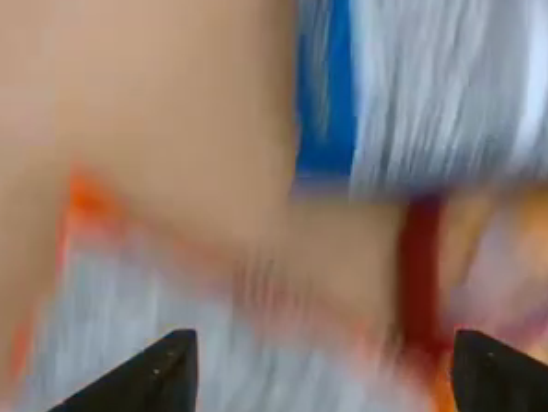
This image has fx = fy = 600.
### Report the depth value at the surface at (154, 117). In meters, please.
0.186

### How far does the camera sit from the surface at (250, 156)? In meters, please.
0.196

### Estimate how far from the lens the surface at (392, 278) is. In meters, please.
0.215

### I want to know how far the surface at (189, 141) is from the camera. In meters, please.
0.190

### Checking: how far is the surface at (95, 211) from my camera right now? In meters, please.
0.178

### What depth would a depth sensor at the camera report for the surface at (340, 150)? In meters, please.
0.179

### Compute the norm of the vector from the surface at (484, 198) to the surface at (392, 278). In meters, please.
0.042

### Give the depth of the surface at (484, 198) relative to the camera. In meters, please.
0.208

